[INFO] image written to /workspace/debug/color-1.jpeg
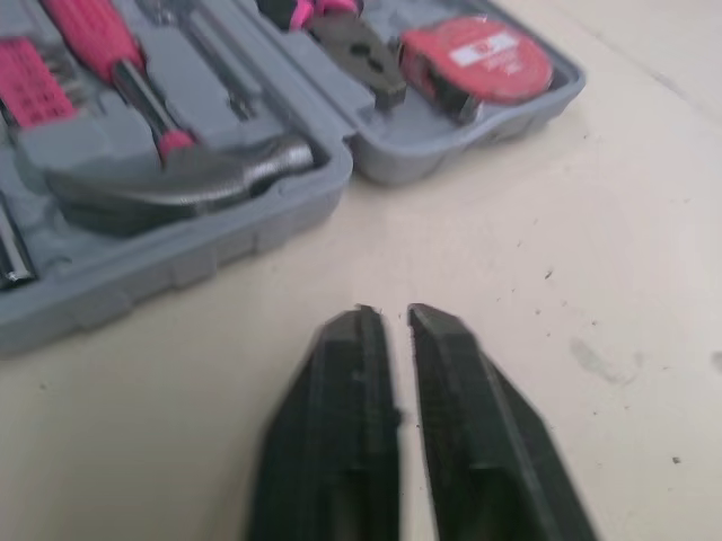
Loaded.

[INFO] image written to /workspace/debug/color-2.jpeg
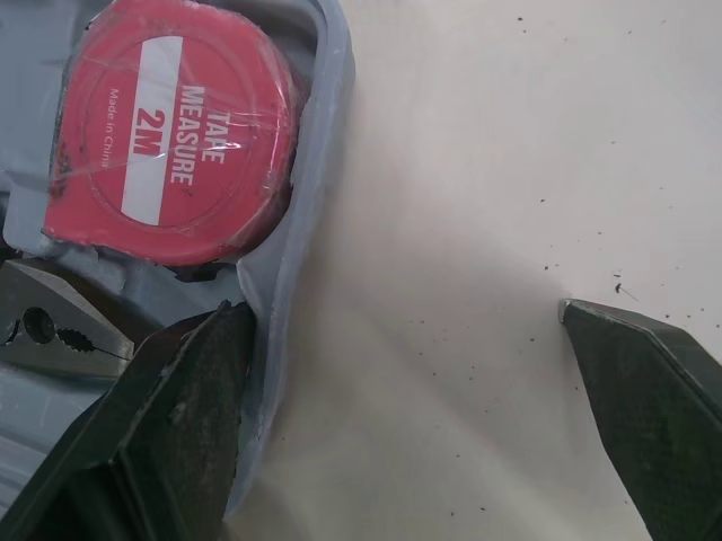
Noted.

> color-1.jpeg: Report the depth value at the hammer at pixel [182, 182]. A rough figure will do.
5 in
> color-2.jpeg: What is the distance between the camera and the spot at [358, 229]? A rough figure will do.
4 in
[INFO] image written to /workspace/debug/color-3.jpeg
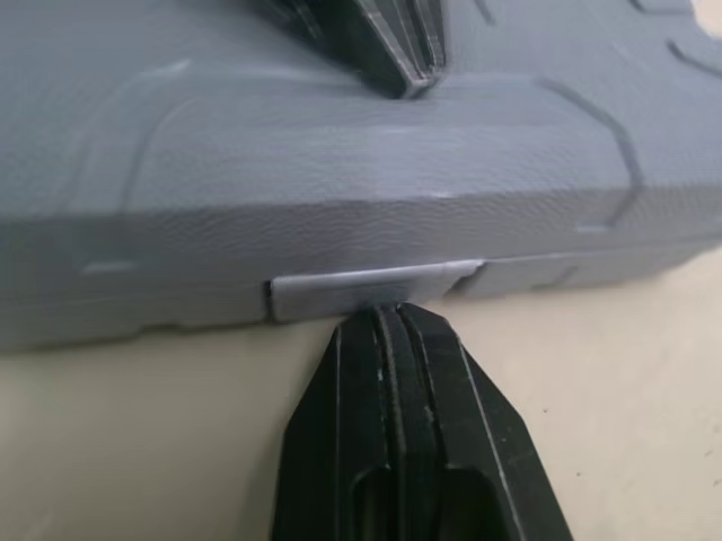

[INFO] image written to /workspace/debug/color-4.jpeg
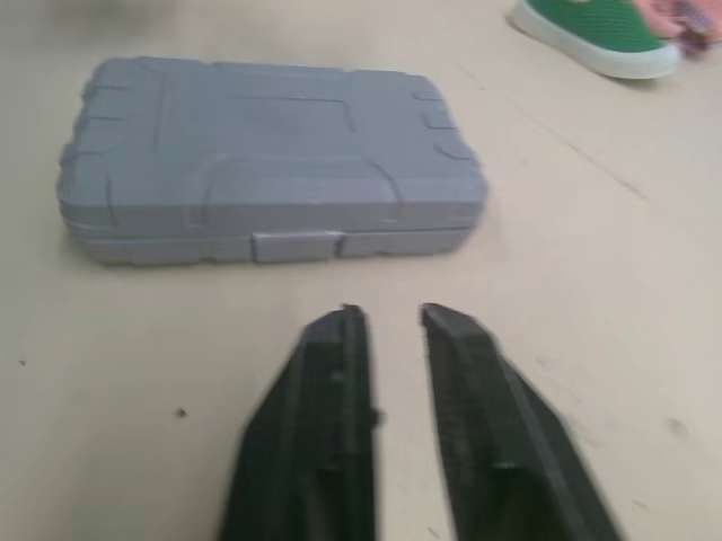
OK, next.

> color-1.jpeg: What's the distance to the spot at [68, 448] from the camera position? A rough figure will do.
4 in
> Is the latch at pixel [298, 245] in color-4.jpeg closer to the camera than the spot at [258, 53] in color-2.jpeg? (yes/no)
No
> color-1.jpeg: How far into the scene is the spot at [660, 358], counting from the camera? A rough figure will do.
6 in
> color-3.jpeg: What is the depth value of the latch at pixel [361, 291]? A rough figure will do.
3 in
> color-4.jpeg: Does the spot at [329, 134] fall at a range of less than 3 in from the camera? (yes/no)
No
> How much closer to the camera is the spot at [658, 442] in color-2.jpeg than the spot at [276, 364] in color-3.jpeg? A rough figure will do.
1 in
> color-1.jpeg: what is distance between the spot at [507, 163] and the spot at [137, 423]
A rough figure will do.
6 in
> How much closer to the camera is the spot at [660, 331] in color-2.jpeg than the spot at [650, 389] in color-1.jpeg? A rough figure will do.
3 in
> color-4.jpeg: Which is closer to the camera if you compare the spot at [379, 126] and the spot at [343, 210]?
The spot at [343, 210]
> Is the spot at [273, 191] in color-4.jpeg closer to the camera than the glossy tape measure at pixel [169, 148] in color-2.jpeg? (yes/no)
No
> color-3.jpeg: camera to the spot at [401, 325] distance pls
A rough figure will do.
3 in
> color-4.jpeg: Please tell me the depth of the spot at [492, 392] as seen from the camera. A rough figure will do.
3 in
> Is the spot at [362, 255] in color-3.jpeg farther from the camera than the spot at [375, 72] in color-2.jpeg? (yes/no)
No
